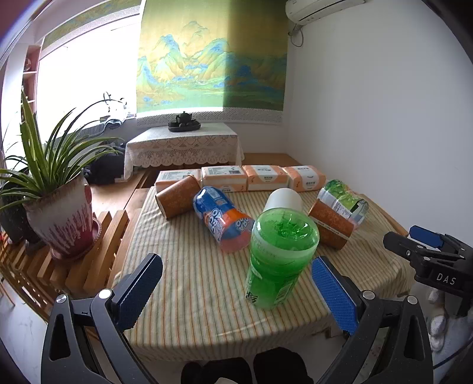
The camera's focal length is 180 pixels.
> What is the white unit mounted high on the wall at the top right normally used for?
cooling or heating the room
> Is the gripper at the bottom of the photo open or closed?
open
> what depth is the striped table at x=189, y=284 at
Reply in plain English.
22.9 cm, roughly.
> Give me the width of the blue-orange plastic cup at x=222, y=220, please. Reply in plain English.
It's about 5.5 cm across.
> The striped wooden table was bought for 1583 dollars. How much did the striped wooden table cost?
1583 dollars
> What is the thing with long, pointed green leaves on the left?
a potted plant
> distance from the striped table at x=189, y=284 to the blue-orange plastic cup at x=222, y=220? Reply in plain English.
Close to 10.5 cm.
